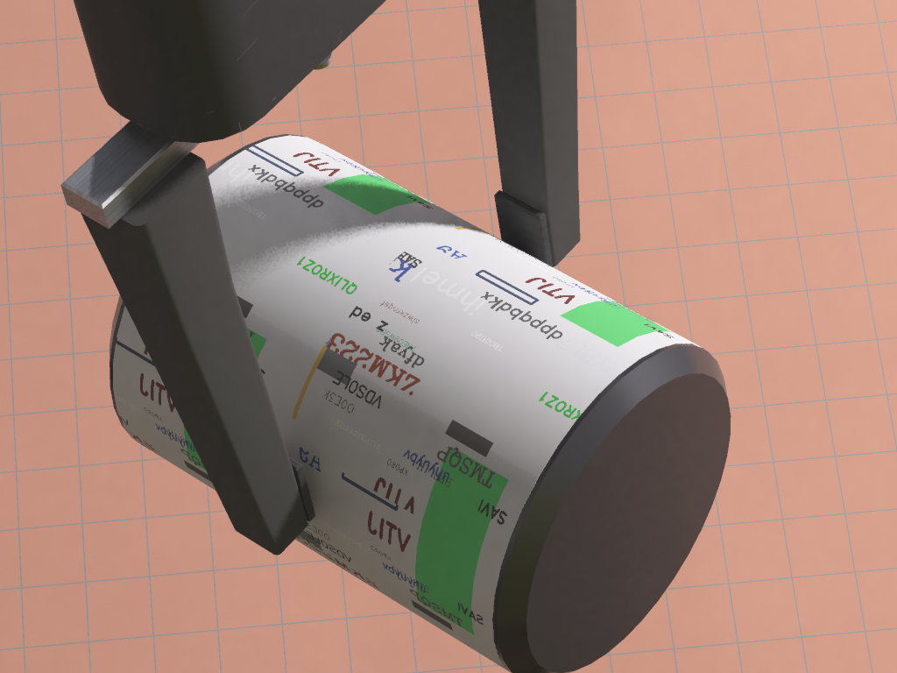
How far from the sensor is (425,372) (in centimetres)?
61.0

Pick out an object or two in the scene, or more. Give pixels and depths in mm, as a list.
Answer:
- can (455, 409): 605 mm

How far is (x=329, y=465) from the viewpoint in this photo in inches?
24.35

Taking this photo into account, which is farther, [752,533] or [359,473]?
[752,533]

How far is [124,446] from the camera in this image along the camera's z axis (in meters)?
0.96

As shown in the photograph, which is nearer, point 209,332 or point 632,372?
point 209,332

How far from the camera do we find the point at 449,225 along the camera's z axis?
0.64 meters

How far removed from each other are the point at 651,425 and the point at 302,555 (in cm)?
35.0

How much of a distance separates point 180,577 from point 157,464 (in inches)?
1.49

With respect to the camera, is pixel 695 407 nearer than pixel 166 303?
No

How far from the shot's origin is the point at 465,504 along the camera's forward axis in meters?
0.60

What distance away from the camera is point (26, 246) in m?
0.99

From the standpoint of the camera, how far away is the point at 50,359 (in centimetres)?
97.7

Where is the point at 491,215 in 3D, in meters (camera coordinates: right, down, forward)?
(0.014, -0.038, 1.001)

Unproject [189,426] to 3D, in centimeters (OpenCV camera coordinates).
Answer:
(-4.8, 1.7, 59.3)

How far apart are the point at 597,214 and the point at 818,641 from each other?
0.511 ft

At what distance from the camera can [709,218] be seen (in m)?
1.00

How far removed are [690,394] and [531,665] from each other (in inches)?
2.40
